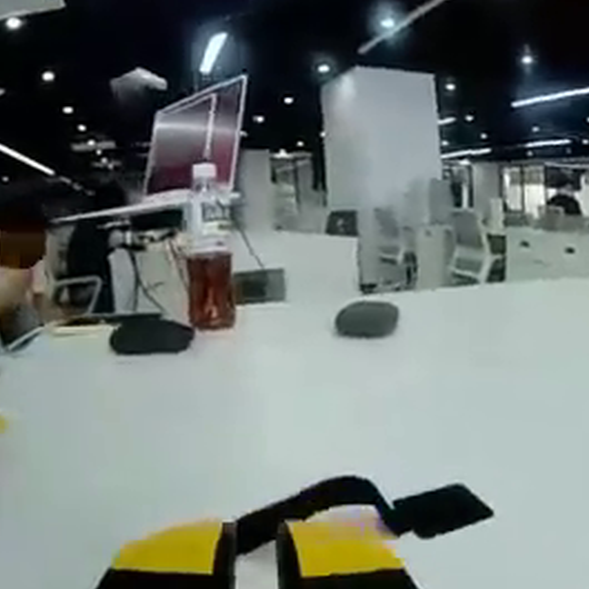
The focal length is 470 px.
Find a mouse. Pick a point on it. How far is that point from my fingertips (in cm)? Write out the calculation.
Where the fingertips would meet: at (293, 511), depth ≈ 12.8 cm
Mouse: at (363, 316), depth ≈ 56.0 cm
Ahead = object depth - fingertip depth = 56.0 - 12.8 = 43.2 cm
Right of the fingertips ≈ 12.1 cm
Down from the fingertips ≈ -6.2 cm
Straight-line distance = √(ahead² + right² + down²) = √(43.2² + 12.1² + (-6.2)²) = 45.3 cm
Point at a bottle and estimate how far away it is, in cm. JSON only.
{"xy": [210, 258], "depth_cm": 58.9}
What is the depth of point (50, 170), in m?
5.509
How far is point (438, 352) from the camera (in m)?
0.463
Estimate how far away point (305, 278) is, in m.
2.299
